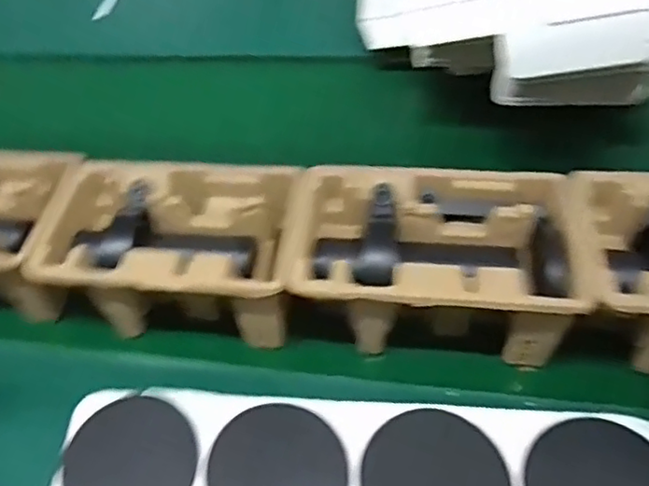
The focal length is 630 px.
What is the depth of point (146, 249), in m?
0.55
